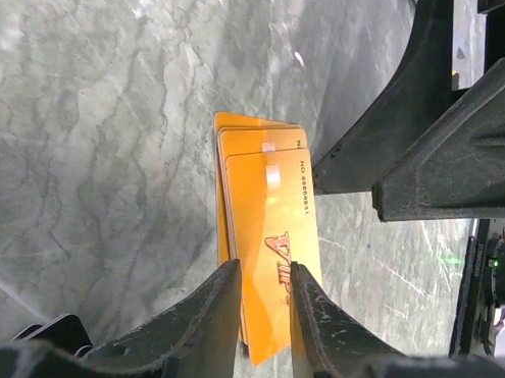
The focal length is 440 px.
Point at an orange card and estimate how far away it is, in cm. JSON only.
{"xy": [269, 183], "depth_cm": 18.6}
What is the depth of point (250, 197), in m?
0.18
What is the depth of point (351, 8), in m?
0.24
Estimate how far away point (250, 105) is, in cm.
18.2
